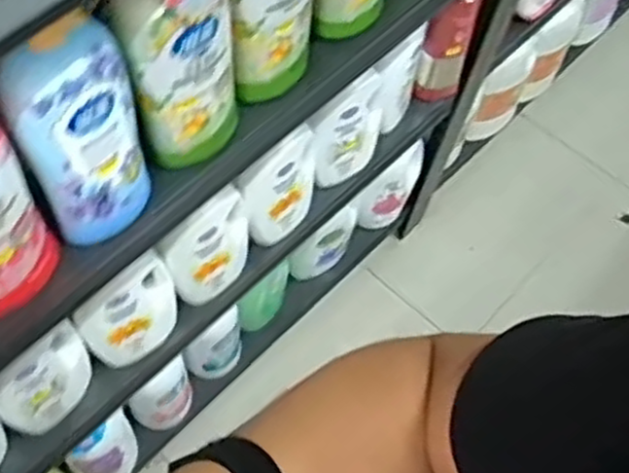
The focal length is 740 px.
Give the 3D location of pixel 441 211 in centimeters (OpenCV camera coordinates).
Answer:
(28.3, -5.6, 172.2)

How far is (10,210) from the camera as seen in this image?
0.56 m

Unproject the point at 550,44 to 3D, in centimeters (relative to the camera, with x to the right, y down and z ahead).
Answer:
(50.0, -41.1, 166.6)

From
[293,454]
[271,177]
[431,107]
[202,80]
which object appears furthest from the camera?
[431,107]

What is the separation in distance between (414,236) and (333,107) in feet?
2.38

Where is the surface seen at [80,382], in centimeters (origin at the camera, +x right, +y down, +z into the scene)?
(-31.2, 19.5, 95.6)

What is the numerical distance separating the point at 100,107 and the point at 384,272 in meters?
1.15

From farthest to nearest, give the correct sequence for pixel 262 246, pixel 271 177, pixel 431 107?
pixel 431 107
pixel 262 246
pixel 271 177

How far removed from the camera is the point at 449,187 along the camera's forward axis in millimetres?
1724

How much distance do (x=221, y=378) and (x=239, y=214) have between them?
482mm

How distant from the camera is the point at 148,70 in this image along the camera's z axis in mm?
616

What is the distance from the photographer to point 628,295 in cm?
174.9

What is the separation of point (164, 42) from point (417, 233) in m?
1.18

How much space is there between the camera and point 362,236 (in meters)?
1.57

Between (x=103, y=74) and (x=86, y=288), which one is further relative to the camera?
(x=86, y=288)

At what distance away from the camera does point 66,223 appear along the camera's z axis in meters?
0.66

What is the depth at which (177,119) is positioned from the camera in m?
0.68

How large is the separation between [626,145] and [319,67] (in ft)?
4.96

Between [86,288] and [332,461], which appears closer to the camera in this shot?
[332,461]

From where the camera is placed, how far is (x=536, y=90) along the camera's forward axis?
5.776 feet

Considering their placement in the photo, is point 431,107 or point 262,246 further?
point 431,107

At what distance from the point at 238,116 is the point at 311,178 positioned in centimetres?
32.2

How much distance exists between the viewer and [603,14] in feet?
6.09
